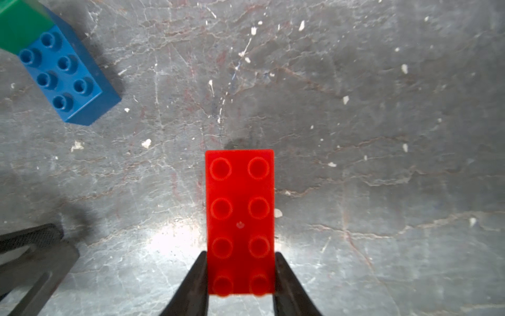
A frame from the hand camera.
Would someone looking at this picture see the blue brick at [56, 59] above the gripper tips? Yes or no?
Yes
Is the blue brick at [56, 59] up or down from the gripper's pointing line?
Up
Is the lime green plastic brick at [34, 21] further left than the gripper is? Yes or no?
Yes
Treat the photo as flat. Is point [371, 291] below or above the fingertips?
Below
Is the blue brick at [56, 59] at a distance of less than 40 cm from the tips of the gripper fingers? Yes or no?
Yes
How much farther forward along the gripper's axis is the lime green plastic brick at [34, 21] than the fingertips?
Approx. 6.1 cm
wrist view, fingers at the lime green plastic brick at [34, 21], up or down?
Up
